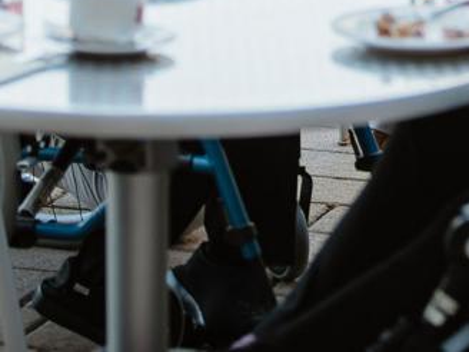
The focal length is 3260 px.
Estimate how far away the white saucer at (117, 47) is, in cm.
446.5
